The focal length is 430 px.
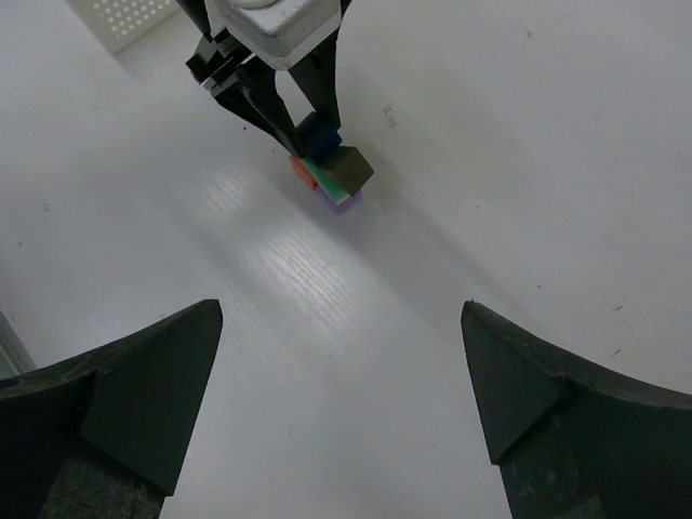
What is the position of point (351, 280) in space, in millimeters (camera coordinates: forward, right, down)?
(366, -3, 21)

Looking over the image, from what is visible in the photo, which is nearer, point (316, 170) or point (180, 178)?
point (316, 170)

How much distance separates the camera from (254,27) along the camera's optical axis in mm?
171

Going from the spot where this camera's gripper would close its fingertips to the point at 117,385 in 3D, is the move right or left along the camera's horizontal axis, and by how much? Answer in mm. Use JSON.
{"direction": "left", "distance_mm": 43}

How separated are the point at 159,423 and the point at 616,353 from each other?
35.2 centimetres

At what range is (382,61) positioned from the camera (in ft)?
1.384

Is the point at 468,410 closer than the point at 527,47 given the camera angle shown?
Yes

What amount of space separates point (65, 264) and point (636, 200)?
0.516m

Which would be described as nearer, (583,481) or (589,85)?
(583,481)

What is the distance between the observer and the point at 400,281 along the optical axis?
1.193 feet

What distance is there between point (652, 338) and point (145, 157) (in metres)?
0.478

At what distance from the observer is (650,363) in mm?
336

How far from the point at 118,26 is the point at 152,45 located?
34 mm

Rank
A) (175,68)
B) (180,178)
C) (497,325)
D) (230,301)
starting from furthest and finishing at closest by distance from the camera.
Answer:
(175,68), (180,178), (230,301), (497,325)

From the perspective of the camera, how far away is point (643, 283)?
353 mm

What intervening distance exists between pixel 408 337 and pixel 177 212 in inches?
9.34

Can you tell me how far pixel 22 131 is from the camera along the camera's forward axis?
42.2cm

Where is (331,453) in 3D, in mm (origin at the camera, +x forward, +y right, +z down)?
(331, -19, 155)

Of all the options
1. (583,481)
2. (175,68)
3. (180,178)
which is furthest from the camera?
(175,68)

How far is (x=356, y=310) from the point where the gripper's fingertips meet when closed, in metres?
0.212

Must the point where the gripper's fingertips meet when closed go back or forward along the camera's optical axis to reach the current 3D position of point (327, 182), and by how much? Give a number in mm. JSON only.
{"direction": "forward", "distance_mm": 190}

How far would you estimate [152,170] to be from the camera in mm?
403

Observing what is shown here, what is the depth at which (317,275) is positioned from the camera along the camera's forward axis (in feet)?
1.210

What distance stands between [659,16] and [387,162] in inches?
12.35

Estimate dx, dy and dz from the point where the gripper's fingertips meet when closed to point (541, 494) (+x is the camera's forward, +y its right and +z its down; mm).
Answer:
(-64, 44, 29)

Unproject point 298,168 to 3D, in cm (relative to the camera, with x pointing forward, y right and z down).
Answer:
(37.2, -5.0, -7.7)

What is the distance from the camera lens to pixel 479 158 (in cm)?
38.9
